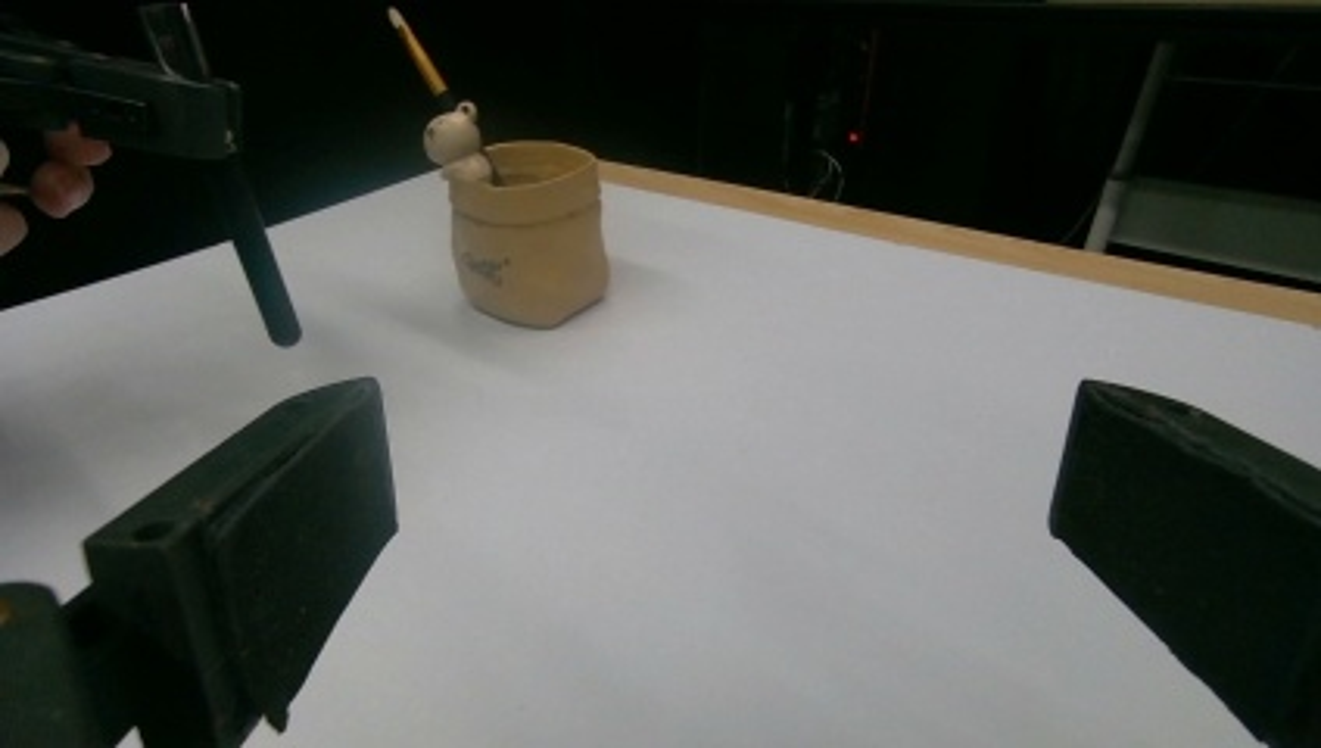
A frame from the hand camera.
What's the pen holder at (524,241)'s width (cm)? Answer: 7.4 centimeters
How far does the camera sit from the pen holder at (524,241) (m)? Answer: 0.324 meters
